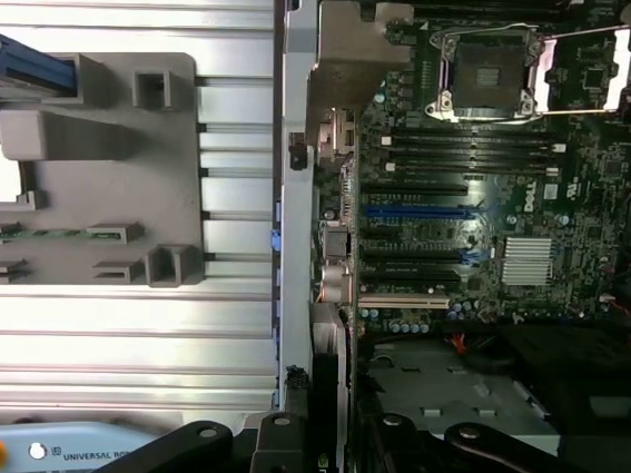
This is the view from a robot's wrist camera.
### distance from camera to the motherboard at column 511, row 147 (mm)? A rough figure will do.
382 mm

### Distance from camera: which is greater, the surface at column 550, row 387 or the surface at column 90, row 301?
The surface at column 90, row 301

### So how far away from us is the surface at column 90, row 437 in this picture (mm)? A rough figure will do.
407 mm

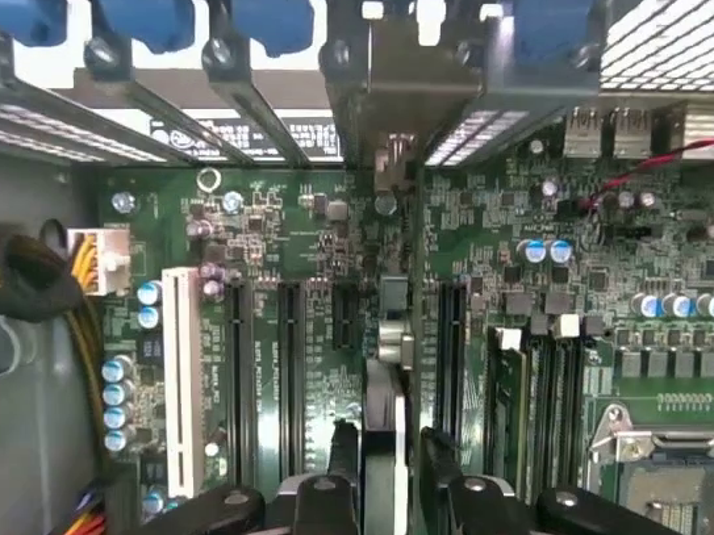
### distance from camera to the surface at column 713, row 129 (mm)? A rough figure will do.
168 mm

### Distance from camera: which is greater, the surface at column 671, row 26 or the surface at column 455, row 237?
The surface at column 455, row 237

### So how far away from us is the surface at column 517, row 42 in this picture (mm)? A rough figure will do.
82 mm

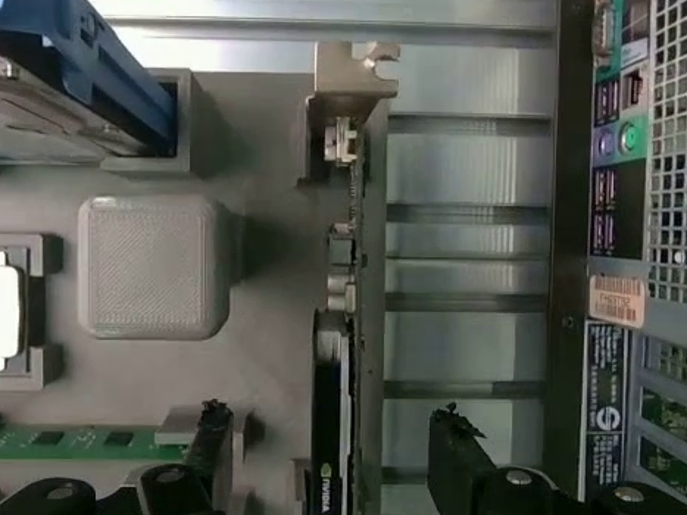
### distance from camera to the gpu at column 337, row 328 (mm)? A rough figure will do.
182 mm

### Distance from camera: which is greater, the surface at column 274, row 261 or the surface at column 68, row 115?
The surface at column 274, row 261

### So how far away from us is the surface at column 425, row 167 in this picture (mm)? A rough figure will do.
260 mm

